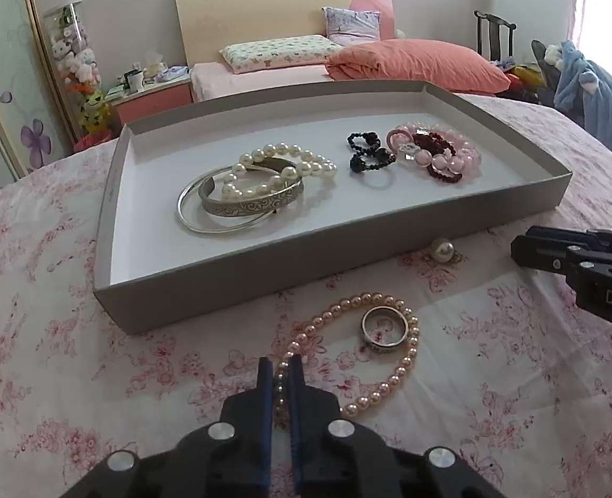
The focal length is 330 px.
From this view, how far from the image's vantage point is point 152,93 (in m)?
1.54

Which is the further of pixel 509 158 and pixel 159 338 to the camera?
pixel 509 158

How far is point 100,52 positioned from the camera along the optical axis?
146.7 centimetres

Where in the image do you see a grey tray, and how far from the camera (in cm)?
[281,281], 14.7 cm

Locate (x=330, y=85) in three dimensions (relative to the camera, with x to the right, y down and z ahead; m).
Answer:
(0.027, -0.167, 0.301)

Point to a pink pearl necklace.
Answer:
(392, 365)

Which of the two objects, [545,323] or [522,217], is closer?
[545,323]

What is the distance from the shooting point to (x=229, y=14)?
1607 millimetres

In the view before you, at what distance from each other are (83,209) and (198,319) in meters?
0.16

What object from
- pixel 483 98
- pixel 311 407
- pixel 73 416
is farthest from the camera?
pixel 483 98

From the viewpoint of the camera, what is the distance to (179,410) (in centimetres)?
11.1

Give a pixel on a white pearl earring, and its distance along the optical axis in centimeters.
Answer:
[442, 250], 16.2 centimeters

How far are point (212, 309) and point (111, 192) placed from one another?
0.10 metres

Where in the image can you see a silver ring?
[383, 326]

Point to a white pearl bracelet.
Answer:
(281, 165)

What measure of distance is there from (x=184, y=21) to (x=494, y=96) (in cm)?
174.1

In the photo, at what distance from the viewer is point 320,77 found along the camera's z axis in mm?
1428

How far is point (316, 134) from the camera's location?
0.28 m

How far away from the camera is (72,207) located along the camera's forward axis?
0.719ft

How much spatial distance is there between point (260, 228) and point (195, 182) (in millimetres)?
68

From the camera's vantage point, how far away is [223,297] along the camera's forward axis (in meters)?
0.14

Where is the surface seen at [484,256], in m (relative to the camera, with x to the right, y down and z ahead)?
(0.106, 0.002, 0.172)
